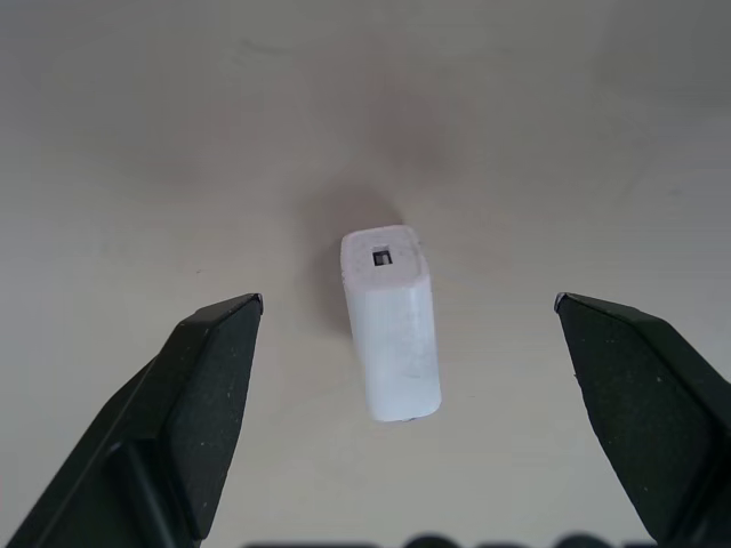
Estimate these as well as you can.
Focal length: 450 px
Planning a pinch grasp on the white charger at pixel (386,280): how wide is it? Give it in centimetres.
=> 2.3 cm
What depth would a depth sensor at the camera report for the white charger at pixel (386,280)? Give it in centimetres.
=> 11.8 cm
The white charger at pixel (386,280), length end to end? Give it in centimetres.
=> 5.8 cm
